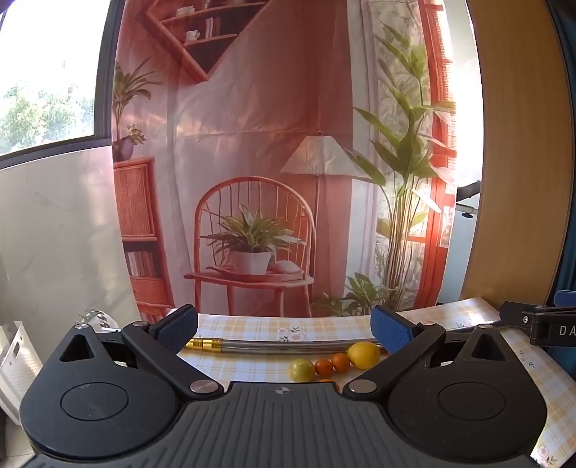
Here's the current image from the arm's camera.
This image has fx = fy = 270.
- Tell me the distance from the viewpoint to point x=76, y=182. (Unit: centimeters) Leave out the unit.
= 90.7
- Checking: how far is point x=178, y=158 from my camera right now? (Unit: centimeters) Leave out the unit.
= 81.6
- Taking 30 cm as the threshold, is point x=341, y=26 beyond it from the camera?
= yes
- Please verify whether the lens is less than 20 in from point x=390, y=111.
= no
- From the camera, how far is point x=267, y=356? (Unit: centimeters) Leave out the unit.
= 51.1
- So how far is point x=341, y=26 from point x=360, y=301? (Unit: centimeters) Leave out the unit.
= 96.2
